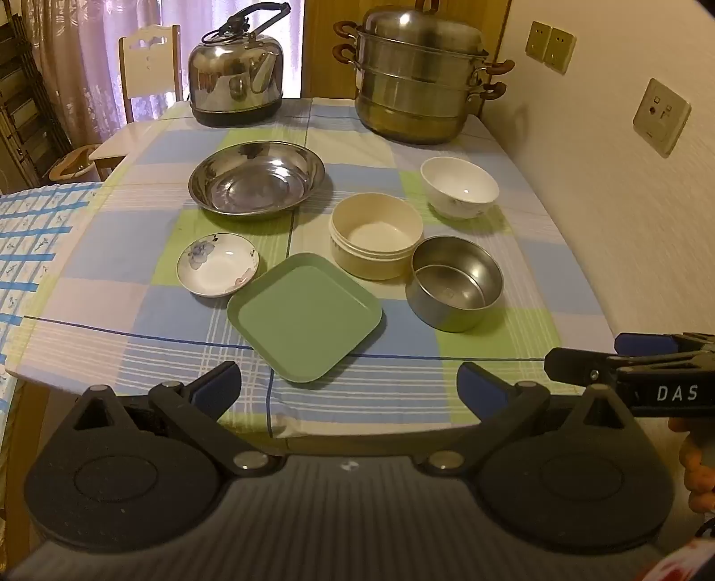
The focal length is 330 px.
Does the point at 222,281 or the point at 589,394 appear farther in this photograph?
the point at 222,281

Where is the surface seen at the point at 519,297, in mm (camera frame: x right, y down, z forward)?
(226, 21, 402)

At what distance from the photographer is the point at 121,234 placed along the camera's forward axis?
16.29 inches

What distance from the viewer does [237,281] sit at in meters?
0.380

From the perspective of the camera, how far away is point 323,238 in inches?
17.38

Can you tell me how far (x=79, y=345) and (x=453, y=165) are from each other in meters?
0.592

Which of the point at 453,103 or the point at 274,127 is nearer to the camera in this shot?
the point at 453,103

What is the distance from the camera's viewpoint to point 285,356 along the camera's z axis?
0.326 m

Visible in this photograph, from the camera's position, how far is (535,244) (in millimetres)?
475

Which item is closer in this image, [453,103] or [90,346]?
[90,346]

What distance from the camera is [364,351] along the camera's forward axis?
340 millimetres

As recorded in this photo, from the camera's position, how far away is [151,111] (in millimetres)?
1452

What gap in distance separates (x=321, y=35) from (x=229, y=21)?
23.1cm

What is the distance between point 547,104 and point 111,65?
2001mm

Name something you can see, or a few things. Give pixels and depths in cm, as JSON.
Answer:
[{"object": "small flowered saucer", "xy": [218, 265], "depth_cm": 39.4}, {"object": "cream plastic bowl", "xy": [376, 240], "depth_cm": 44.7}, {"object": "green square plate", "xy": [305, 316], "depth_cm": 35.9}, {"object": "kettle", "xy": [236, 83], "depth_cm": 57.4}, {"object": "tiered steamer pot", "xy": [418, 78], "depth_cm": 52.1}, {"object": "steel bowl", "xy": [455, 288], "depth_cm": 40.2}]

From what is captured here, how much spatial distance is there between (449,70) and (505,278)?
39.2cm

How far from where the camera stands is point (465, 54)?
0.484 meters

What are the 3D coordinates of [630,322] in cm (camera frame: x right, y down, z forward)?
(39.9, 5.7, 34.4)
